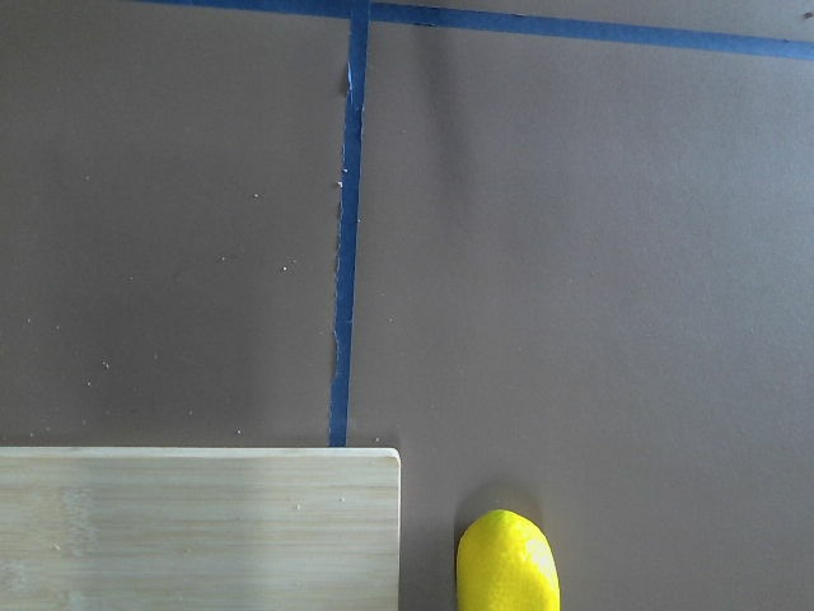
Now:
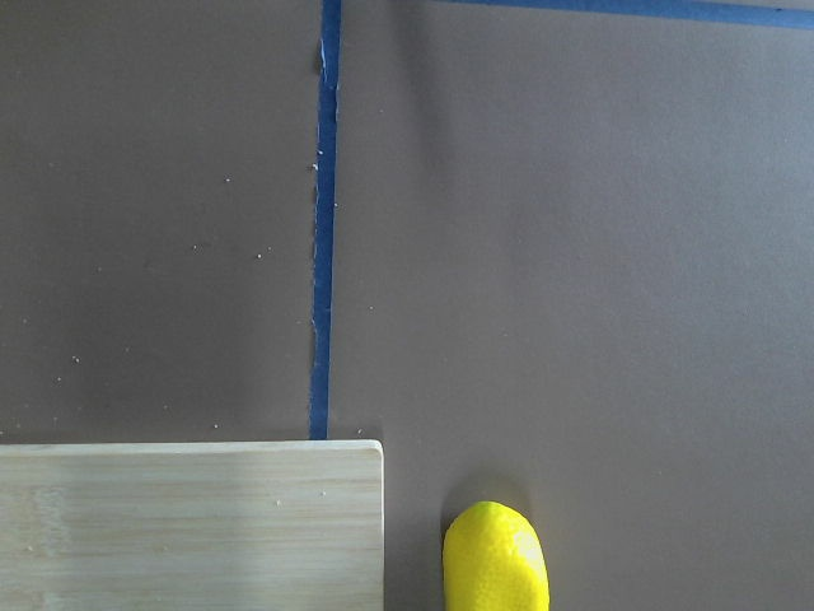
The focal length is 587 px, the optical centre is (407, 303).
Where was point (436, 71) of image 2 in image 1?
[458, 95]
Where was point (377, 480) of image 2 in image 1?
[394, 487]
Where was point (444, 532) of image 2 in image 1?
[458, 539]
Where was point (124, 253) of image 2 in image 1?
[155, 264]
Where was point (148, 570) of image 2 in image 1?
[171, 571]
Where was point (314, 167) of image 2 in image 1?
[339, 184]
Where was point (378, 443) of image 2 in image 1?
[396, 451]
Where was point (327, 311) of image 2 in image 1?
[349, 322]
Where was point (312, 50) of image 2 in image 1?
[339, 73]
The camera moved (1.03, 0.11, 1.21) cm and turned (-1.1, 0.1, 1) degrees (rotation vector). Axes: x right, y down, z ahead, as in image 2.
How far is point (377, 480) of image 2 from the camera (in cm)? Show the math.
In image 1: (394, 487)
Lens distortion: small
Corrected for the turn = (394, 487) rotated by (1.1, -0.1, -1) degrees = (396, 475)
Shift in x = 396 - 377 = 19 px
Pixels from centre = 396 - 407 = -11 px
Depth = (focal length * move right - pixels from centre * move ahead) / shift = (587 * 1.03 - (-11) * 1.21) / 19 = (604.61 - (-13.31)) / 19 = 617.92 / 19 = 32.5 cm
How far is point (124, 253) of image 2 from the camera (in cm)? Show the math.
In image 1: (155, 264)
Lens distortion: small
Corrected for the turn = (155, 264) rotated by (1.1, -0.1, -1) degrees = (153, 257)
Shift in x = 153 - 124 = 29 px
Pixels from centre = 153 - 407 = -254 px
Depth = (focal length * move right - pixels from centre * move ahead) / shift = (587 * 1.03 - (-254) * 1.21) / 29 = (604.61 - (-307.34)) / 29 = 911.95 / 29 = 31.4 cm
